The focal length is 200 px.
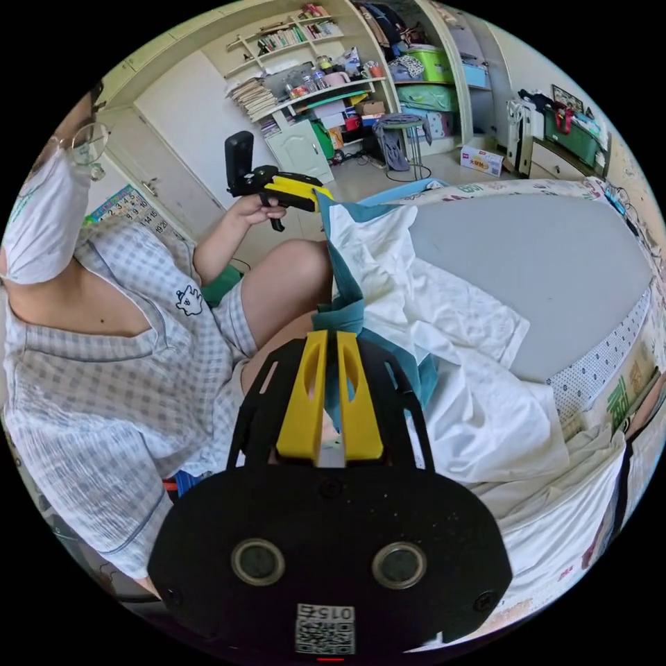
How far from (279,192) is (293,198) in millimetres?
29

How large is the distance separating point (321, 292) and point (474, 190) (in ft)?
2.030

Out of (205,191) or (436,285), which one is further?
(205,191)

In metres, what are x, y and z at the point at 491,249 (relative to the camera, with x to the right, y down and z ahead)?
(0.352, -0.203, 0.333)

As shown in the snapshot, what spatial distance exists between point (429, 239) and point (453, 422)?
391mm

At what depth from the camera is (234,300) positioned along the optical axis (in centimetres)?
40.5

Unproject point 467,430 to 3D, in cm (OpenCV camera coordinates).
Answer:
(18.2, 12.4, 22.0)

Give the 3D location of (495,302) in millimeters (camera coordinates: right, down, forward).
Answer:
(300, -70, 293)

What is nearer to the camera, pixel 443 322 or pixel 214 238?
pixel 443 322

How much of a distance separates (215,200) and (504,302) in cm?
315.9

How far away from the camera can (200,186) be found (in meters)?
1.728

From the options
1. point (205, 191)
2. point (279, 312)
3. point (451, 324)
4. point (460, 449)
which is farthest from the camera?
point (205, 191)

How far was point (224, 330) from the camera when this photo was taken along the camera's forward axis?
42.2 centimetres

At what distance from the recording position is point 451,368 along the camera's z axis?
23.3 centimetres

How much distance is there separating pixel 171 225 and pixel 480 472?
2356 mm

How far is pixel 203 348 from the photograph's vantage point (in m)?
0.366

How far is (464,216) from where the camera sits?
39.2 cm

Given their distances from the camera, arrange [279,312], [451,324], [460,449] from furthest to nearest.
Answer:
[279,312] → [451,324] → [460,449]

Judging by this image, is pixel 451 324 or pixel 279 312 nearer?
pixel 451 324

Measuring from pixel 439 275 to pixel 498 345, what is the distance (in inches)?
6.94

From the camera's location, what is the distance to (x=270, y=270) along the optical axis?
1.219 feet

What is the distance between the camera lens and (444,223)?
1.321ft

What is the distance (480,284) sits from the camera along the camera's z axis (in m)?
0.318
